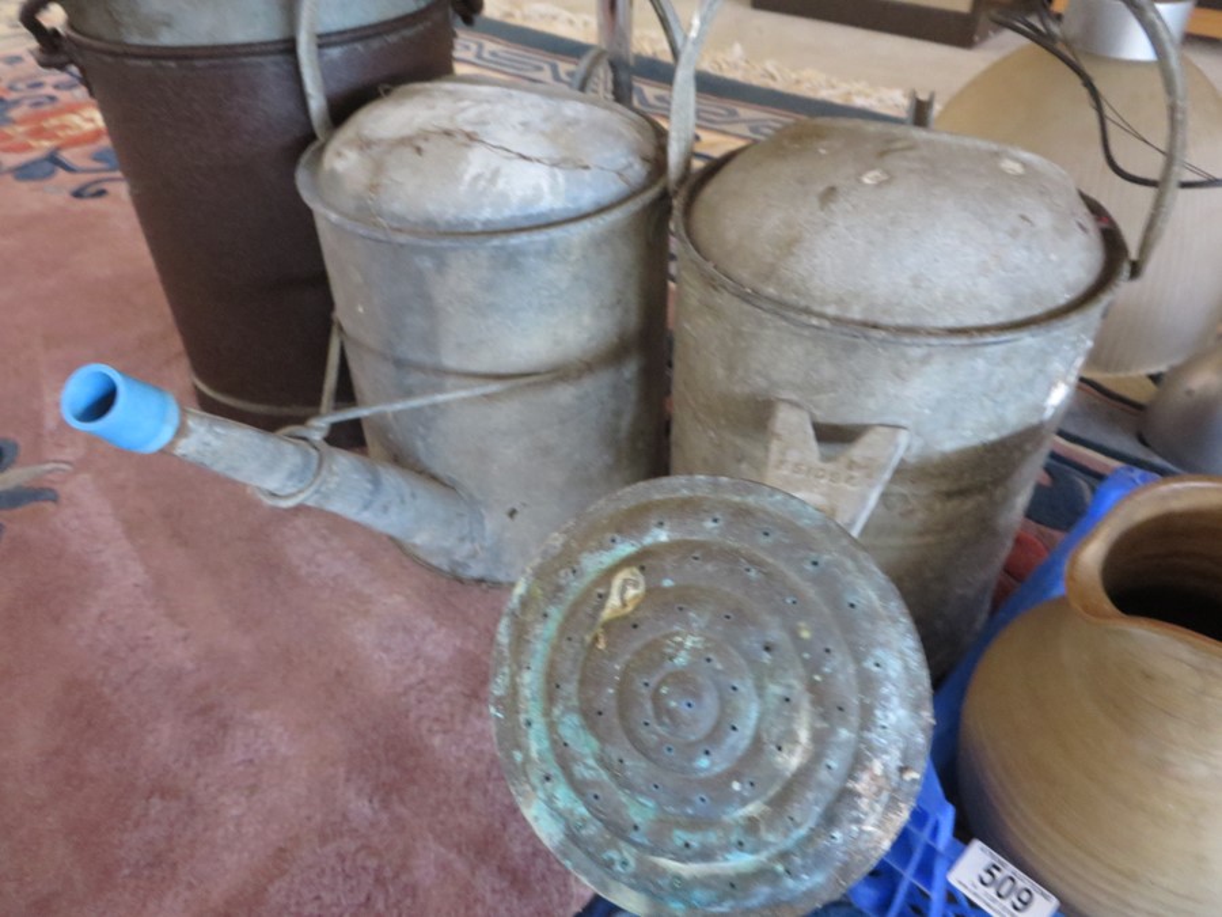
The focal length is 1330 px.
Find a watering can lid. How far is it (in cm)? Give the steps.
Location: (896, 224)
Edge pixels: (693, 204), (1104, 249)
Apparent size = √((1104 − 693)² + (249 − 204)²) = 413 px
Physical size ≈ 19.7 cm
Depth = focal length × physical size / apparent size = 1330 × 19.7 / 413 = 63.4 cm
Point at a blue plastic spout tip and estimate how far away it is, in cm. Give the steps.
Location: (120, 408)
Edge pixels: (64, 387), (177, 431)
Apparent size = √((177 − 64)² + (431 − 387)²) = 121 px
Physical size ≈ 5.4 cm
Depth = focal length × physical size / apparent size = 1330 × 5.4 / 121 = 59.4 cm
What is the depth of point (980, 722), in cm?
60.5
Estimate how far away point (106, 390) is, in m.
0.597
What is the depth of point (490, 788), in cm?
77.6
